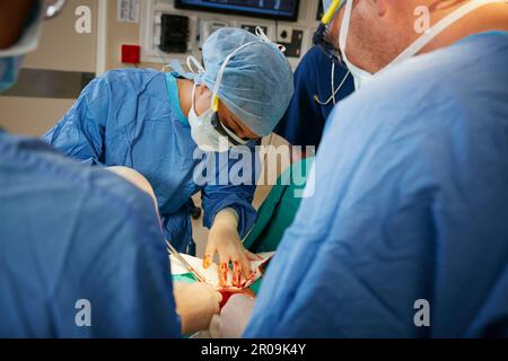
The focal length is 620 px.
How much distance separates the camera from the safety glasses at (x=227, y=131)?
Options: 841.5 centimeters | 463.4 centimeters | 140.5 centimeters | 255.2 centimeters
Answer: 140.5 centimeters
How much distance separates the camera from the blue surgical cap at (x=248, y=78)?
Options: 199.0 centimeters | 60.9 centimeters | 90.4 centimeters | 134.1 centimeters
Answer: 134.1 centimeters
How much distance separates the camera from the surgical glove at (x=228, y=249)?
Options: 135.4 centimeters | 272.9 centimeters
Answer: 135.4 centimeters
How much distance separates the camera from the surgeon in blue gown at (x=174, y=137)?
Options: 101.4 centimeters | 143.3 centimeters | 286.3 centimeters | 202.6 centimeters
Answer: 143.3 centimeters
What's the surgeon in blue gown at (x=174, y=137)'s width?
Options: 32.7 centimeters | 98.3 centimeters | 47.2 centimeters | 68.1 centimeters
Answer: 47.2 centimeters
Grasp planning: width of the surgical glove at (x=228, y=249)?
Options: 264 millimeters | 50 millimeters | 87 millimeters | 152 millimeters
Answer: 87 millimeters
